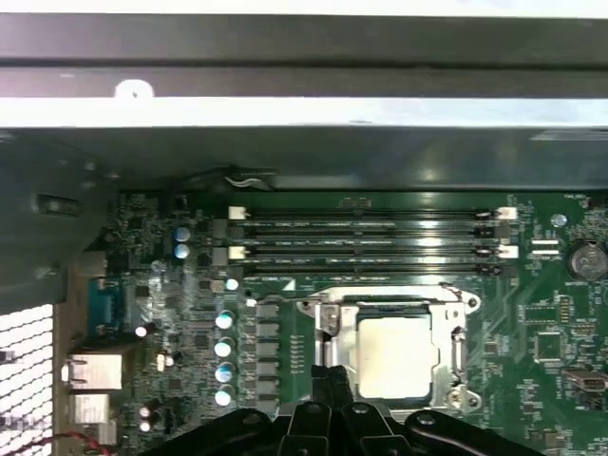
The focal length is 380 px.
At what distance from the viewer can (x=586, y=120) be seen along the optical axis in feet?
0.211

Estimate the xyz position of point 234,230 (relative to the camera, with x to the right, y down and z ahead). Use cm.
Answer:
(-3.6, -0.1, 19.1)

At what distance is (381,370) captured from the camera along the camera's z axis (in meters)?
0.202

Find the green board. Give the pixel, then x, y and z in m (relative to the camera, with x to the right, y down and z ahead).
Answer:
(532,324), at (0.131, 0.053, 0.213)

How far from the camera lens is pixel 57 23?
60 mm

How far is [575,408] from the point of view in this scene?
213mm

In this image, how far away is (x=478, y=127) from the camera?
0.065 meters

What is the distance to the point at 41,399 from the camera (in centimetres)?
16.2

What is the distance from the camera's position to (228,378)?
0.655 ft

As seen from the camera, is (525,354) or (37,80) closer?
(37,80)

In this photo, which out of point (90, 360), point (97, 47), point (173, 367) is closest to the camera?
point (97, 47)

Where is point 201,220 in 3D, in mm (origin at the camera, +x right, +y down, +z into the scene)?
(-57, -7, 210)

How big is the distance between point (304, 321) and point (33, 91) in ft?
0.560

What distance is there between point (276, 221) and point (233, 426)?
0.124 m

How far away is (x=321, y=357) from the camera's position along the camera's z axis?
8.02 inches

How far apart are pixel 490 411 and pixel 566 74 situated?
0.672 ft

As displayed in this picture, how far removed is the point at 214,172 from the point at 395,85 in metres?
0.120

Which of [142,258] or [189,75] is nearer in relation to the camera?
[189,75]
